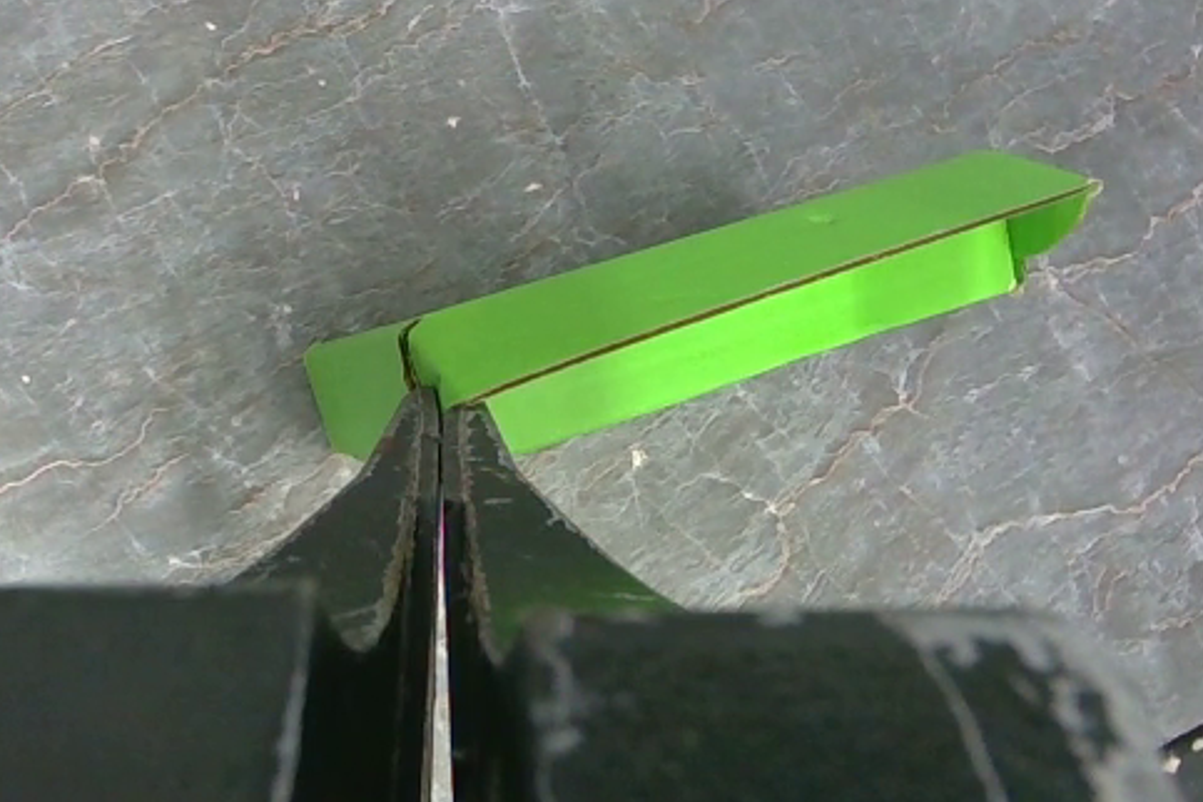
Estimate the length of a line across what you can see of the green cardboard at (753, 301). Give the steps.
Real span ≈ 15.3 cm
Edges: (326, 426), (1086, 204)
Apparent span = sqrt((1086 - 326)^2 + (426 - 204)^2) = 792 px
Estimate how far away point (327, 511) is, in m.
0.100
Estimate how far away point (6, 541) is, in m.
0.202
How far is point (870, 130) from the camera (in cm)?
28.3
